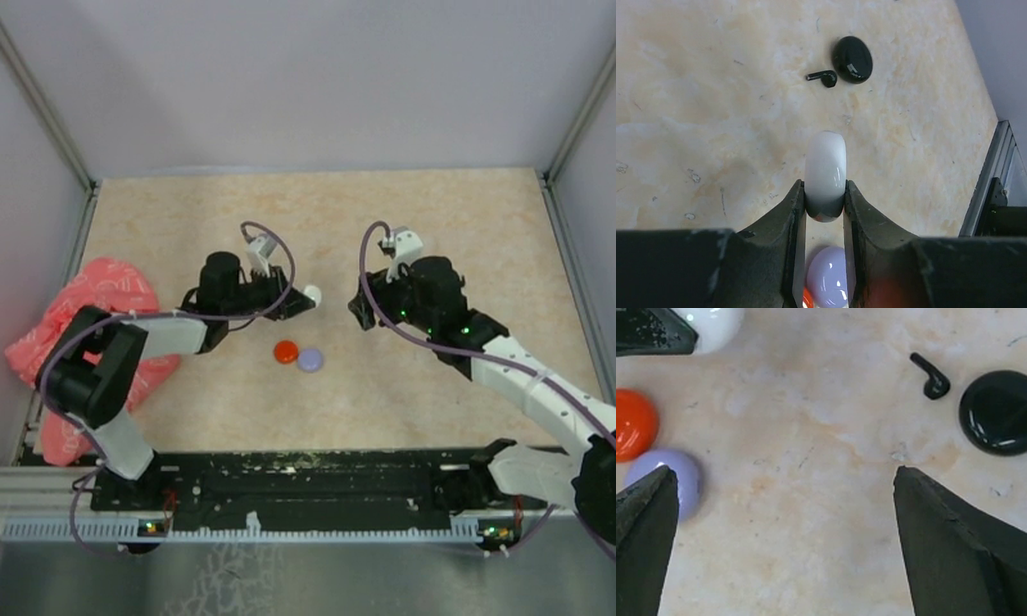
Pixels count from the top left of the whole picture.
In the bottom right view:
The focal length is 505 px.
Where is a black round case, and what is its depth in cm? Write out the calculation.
Position in the image: (1005, 412)
Opposite edges: (1004, 370), (1004, 456)
Size in the image = 456 - 370 = 86 px
True size: about 4.8 cm
Distance = focal length * true size / size in the image = 505 * 4.8 / 86 = 28.2 cm
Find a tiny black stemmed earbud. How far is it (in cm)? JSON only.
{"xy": [931, 377], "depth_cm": 29.5}
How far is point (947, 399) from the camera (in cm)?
30.1
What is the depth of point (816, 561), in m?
0.296
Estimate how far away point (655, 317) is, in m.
0.229
